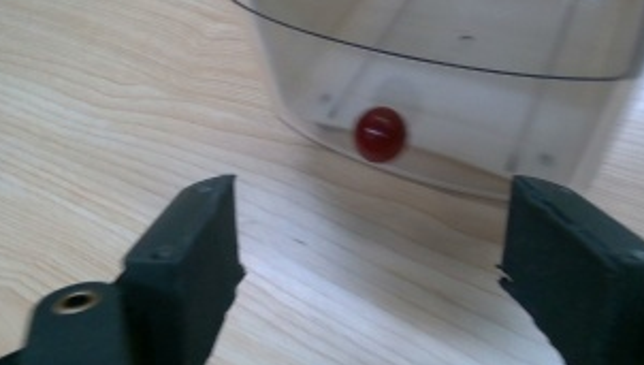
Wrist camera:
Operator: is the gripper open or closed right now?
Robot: it's wide open
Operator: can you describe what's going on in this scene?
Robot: a clear plastic container sits on a light wood-grain surface, with a small shiny dark red round object visible at its near side. two dark gripper fingers reach in from the lower left and lower right, with nothing held between them. the picture is a bit blurry.
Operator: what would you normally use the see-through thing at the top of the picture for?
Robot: it looks like a clear plastic container, which is normally used for holding or storing things.
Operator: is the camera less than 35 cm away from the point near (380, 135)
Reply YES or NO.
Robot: YES
